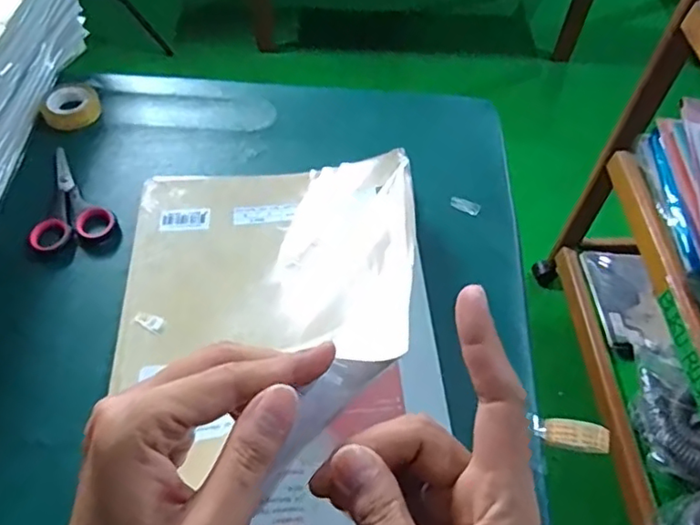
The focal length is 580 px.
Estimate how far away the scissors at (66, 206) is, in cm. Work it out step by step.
Edge pixels: (58, 147), (58, 250)
Real size parallel to the image plane: about 8.2 cm
Size in pixels = 250 - 147 = 103 px
Distance = focal length * real size / size in pixels = 580 * 8.2 / 103 = 46.2 cm
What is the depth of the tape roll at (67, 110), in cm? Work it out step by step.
Edge pixels: (39, 109), (101, 109)
Real size parallel to the image plane: about 5.4 cm
Size in pixels = 101 - 39 = 62 px
Distance = focal length * real size / size in pixels = 580 * 5.4 / 62 = 50.5 cm
